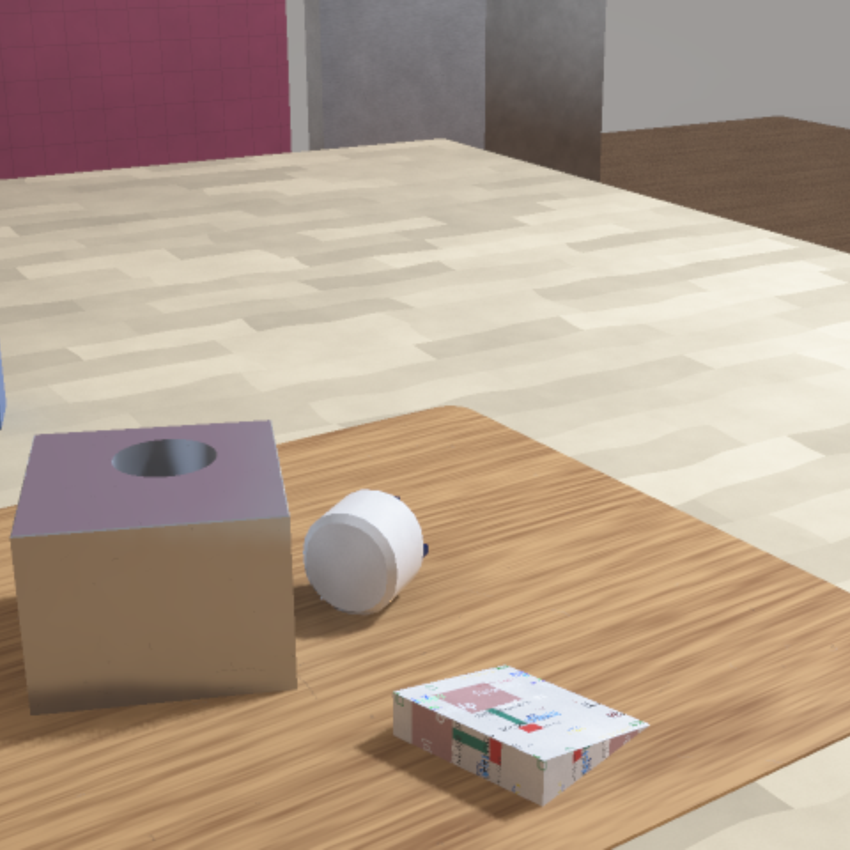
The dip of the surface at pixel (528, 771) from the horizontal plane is 90 deg.
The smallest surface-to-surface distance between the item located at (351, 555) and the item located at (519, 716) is 0.054 m.
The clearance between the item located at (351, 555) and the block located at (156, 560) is 0.008 m.
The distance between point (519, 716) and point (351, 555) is 0.108 m.
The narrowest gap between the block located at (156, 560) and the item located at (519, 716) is 0.046 m.
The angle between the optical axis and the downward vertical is 69 deg.
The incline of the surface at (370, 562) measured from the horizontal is 90 deg.
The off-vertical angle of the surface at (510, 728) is 75 deg.
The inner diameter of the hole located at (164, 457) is 0.038 m.
